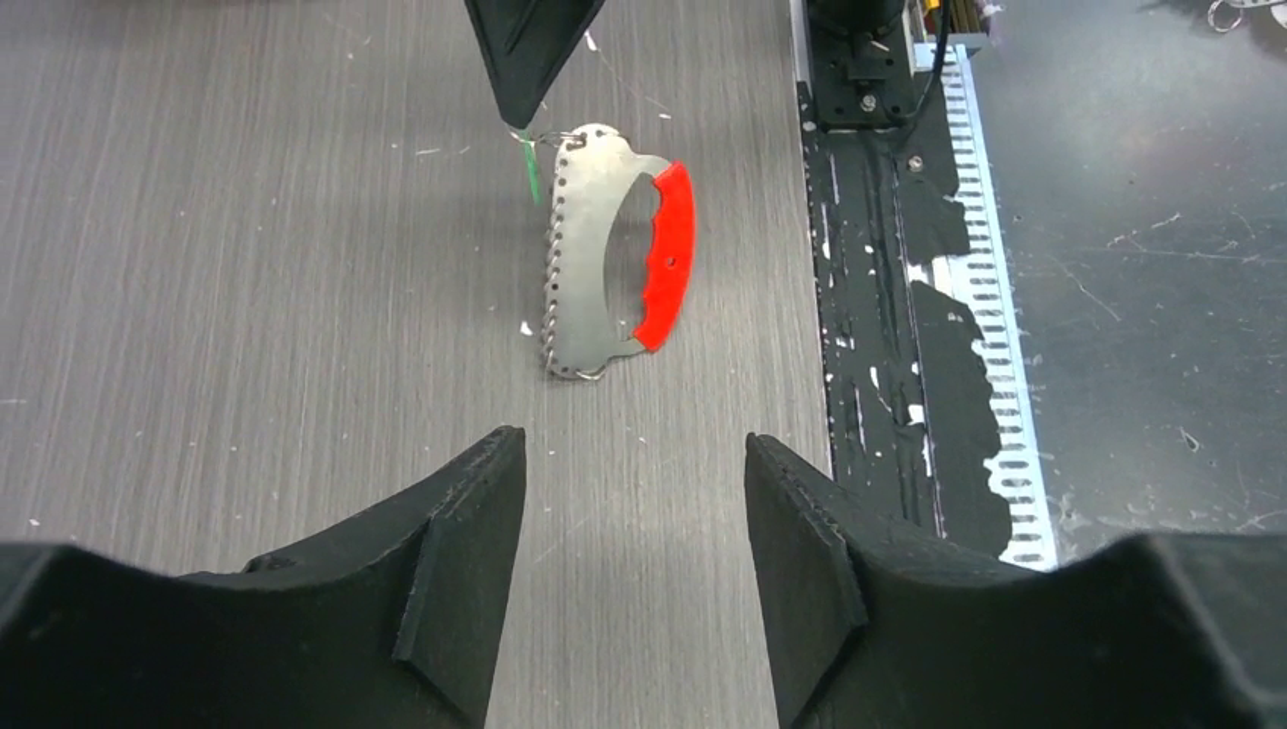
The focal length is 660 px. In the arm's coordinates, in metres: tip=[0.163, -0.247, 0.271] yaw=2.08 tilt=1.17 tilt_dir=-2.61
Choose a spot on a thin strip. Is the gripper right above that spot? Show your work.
Thin strip: pixel (531, 167)
Spot straight below the gripper: (654, 524)
Offset right in the picture ≈ -0.084 m
Offset up in the picture ≈ 0.241 m
Picture right, in the arm's axes = (cos(yaw), sin(yaw)) = (cos(2.08), sin(2.08)) = (-0.487, 0.873)
Picture up, in the arm's axes = (-sin(yaw), cos(yaw)) = (-0.873, -0.487)
Move = offset right × picture right + offset up × picture up = -0.084 × (-0.487, 0.873) + 0.241 × (-0.873, -0.487) = (-0.169, -0.191) m
Goal = tip + move = (0.163, -0.247) + (-0.169, -0.191) = (-0.006, -0.438) m
Length of the move = √((-0.169)² + (-0.191)²) = 0.255 m
Lined up (within 0.02 m)? 0.255 ≥ 0.02, so no
